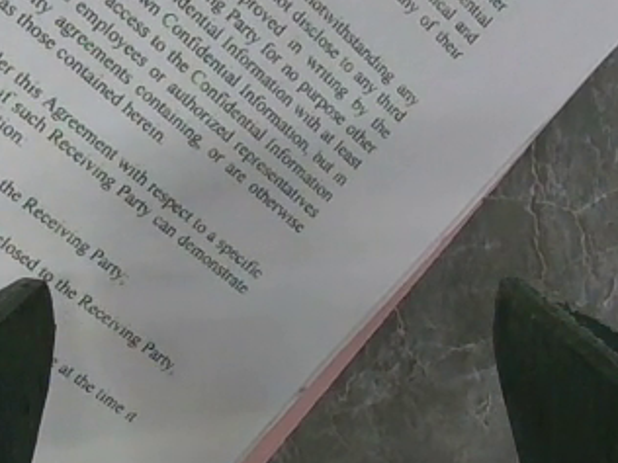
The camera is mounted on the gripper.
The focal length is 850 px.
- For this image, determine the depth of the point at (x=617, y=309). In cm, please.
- about 21.2 centimeters
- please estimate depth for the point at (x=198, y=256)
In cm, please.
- about 17.1 centimeters
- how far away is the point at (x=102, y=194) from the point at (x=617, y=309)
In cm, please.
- about 12.9 centimeters
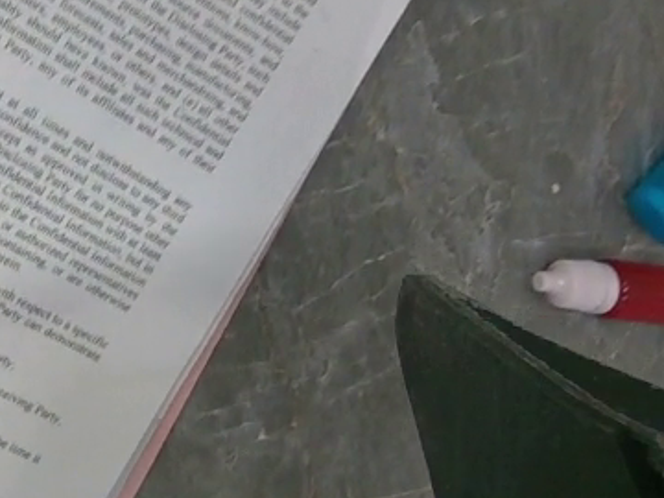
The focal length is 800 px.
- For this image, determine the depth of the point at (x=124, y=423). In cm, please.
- about 23.7 centimeters
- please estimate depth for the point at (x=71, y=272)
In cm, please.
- about 22.0 centimeters
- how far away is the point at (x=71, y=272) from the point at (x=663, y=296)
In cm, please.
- about 19.5 centimeters
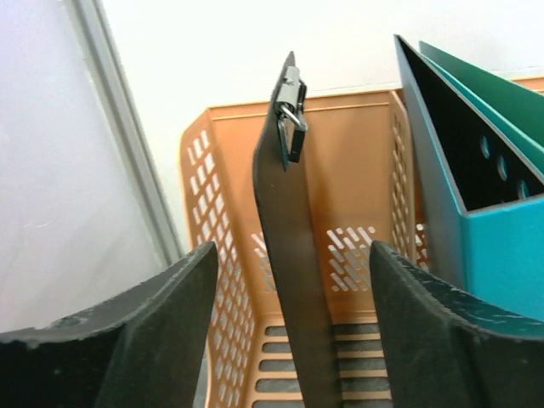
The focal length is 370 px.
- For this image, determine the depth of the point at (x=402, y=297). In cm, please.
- about 9.7 centimeters
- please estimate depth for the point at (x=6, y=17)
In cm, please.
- about 34.3 centimeters
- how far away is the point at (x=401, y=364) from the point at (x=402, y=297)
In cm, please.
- about 1.9 centimeters
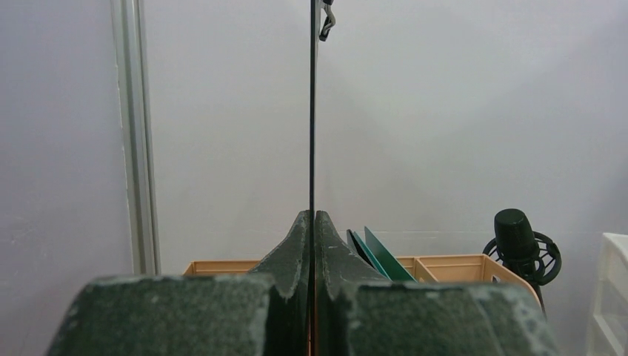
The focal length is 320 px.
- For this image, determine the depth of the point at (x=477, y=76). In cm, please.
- about 52.6 centimeters
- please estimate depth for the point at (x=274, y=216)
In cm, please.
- about 54.6 centimeters
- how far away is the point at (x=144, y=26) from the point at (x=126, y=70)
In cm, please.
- about 7.6 centimeters
